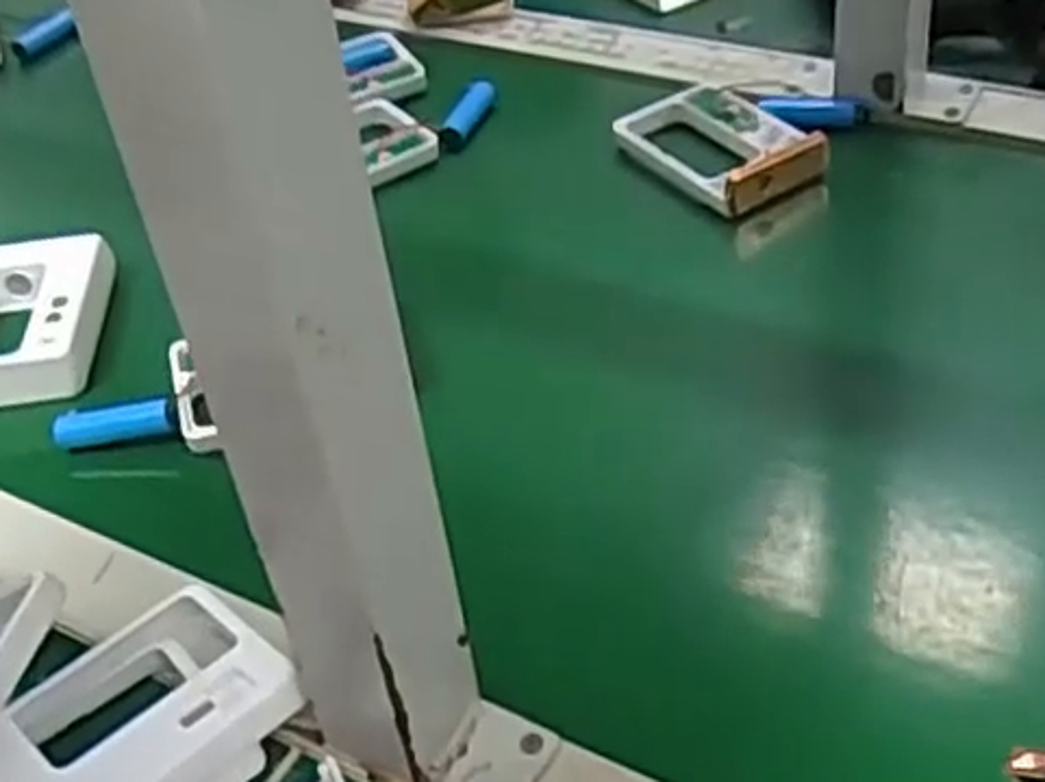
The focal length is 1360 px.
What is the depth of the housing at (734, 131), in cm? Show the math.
Edges: (635, 111), (801, 188)
True size ≈ 9.3 cm
Apparent size = √((801 − 635)² + (188 − 111)²) = 183 px
Depth = focal length × true size / apparent size = 1360 × 9.3 / 183 = 69.1 cm
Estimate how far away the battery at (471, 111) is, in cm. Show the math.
Edges: (492, 82), (445, 148)
True size ≈ 4.4 cm
Apparent size = √((492 − 445)² + (148 − 82)²) = 81 px
Depth = focal length × true size / apparent size = 1360 × 4.4 / 81 = 73.9 cm
